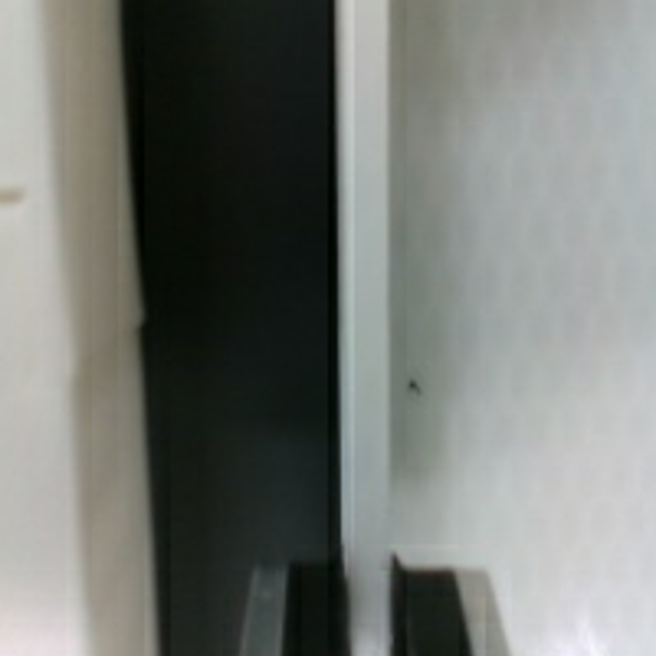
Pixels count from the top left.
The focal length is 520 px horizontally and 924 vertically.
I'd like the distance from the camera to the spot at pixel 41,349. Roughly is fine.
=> Maybe 8 cm.
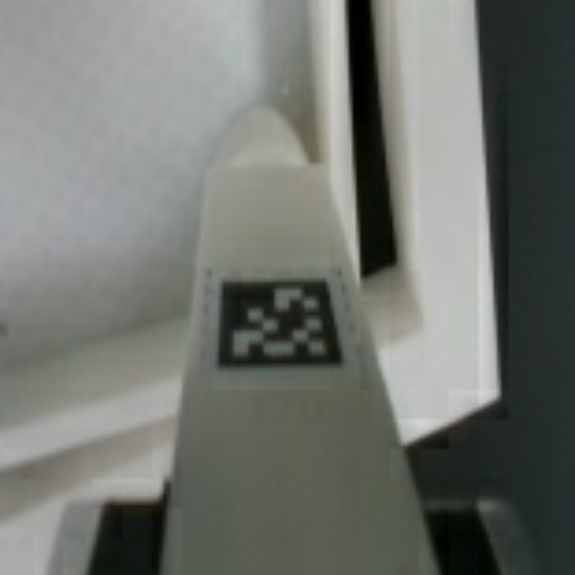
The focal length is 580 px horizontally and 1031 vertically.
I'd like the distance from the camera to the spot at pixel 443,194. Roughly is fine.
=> Maybe 17 cm.
